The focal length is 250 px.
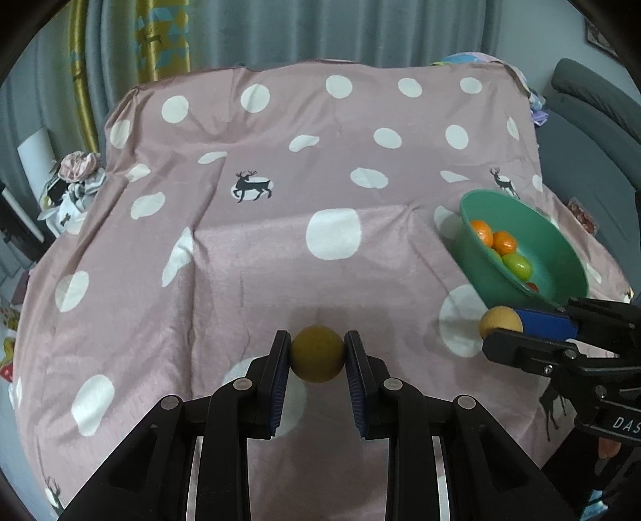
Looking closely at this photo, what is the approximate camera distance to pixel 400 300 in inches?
9.45

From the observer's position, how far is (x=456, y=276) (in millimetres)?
227

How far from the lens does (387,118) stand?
503mm

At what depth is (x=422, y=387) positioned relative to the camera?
18.1 centimetres

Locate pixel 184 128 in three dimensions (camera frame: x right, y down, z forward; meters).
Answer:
(-0.306, -0.331, 0.429)

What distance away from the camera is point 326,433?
0.519 ft

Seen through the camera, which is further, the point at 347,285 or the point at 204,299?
the point at 347,285

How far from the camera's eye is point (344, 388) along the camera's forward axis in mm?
183

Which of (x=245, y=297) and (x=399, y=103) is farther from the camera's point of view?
(x=399, y=103)

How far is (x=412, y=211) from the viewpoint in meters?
0.29

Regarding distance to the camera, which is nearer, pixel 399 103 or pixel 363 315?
pixel 363 315

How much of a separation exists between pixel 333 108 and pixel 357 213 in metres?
0.37

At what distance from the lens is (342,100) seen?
0.48m

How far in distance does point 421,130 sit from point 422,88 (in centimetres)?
14.0

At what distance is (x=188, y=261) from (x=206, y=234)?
40 mm

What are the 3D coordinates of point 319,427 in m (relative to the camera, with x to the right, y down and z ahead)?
(0.001, 0.117, 0.161)

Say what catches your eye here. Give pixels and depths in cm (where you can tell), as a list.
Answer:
- round yellow-brown fruit [317, 353]: 10.4 cm
- pink spotted cloth [240, 261]: 26.2 cm
- grey sofa [592, 132]

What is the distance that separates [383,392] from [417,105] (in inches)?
26.67
